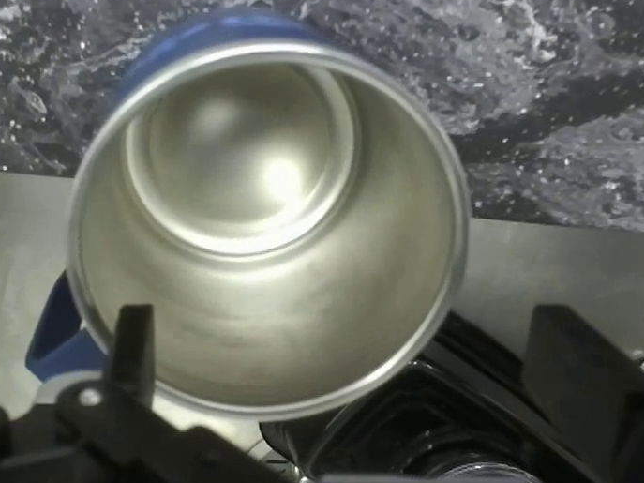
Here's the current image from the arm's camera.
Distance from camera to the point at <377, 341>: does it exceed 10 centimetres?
Yes
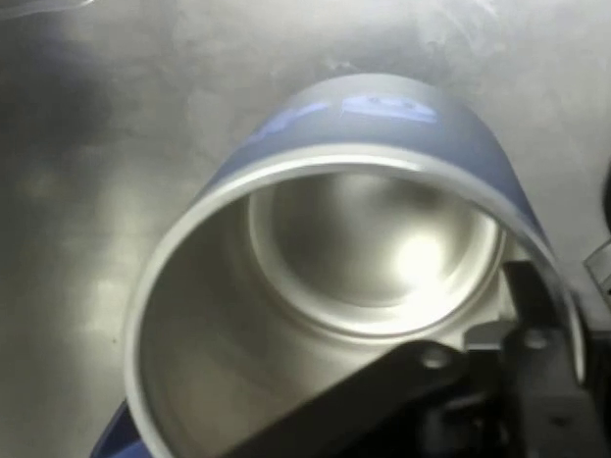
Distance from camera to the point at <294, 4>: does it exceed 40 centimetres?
No
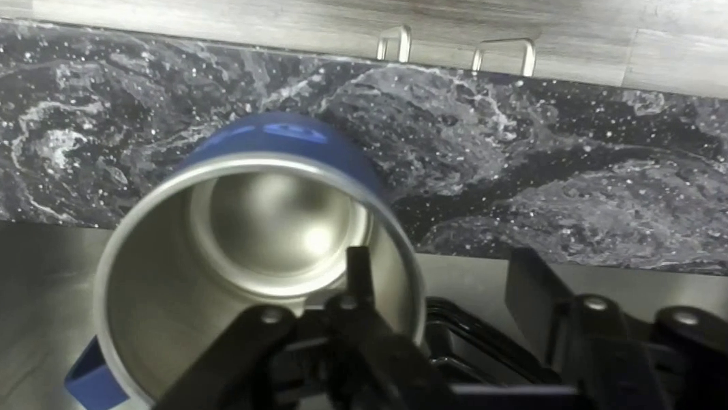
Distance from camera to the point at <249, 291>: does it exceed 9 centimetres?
Yes
